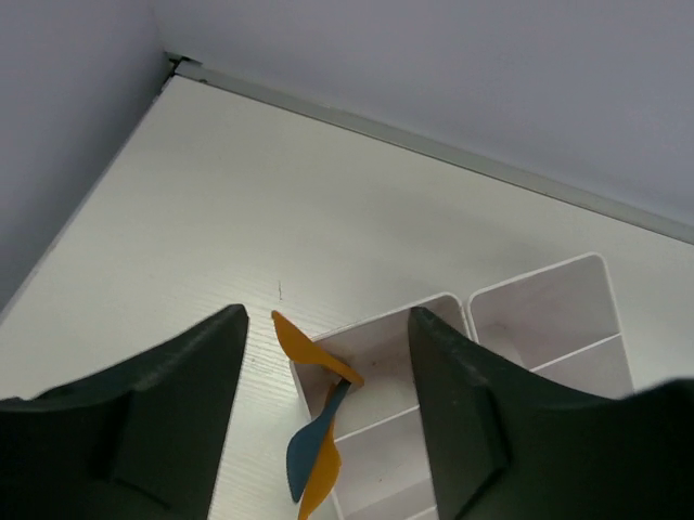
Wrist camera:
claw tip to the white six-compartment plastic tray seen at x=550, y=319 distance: 8.4 inches
